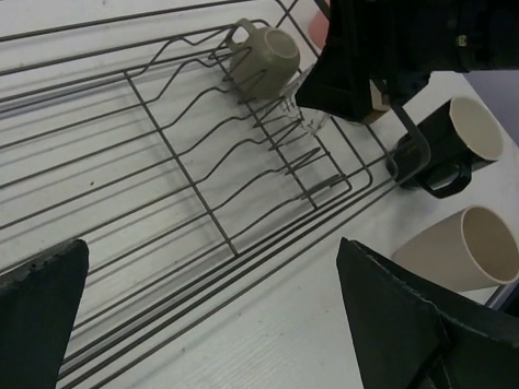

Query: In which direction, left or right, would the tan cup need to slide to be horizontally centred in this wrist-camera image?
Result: left
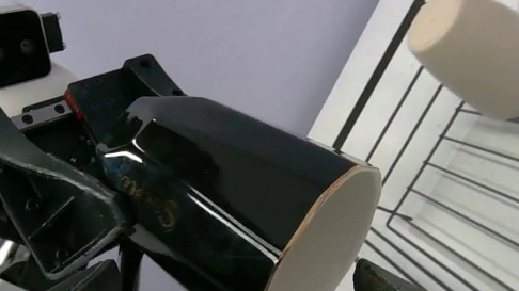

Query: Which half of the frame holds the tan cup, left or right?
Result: right
